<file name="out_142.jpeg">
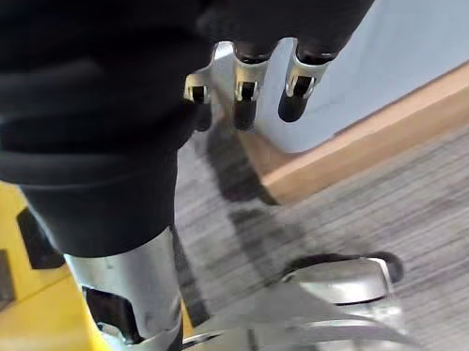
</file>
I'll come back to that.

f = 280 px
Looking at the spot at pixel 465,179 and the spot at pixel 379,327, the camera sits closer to the spot at pixel 379,327.
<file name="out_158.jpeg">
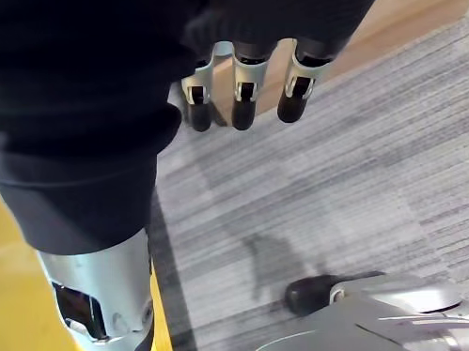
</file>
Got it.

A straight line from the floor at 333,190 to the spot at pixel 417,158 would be 16 centimetres long.
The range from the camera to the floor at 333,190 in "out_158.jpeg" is 61 centimetres.
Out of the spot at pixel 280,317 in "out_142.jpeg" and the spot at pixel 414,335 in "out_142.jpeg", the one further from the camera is the spot at pixel 414,335 in "out_142.jpeg".
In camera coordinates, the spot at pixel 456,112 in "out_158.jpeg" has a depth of 60 centimetres.
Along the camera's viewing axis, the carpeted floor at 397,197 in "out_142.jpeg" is 56 centimetres out.
